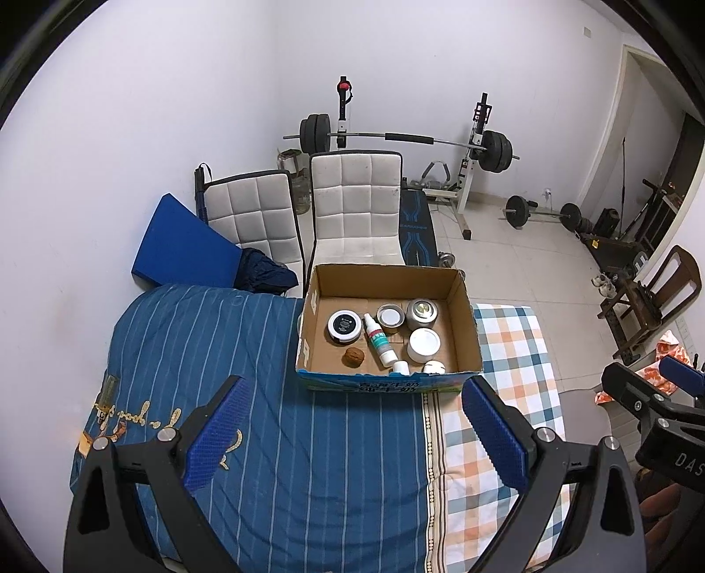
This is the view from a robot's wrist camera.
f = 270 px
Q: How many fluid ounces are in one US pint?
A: 16 fluid ounces
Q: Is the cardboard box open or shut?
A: Open
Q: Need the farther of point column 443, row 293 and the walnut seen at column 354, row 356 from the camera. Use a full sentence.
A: Of the two, point column 443, row 293 and the walnut seen at column 354, row 356, the farther is point column 443, row 293.
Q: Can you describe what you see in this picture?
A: My two grippers are on either side of a box of jars and a bottle on a cloth-covered surface, with chairs and barbells in the white-walled room behind.
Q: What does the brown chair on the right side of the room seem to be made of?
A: Wood
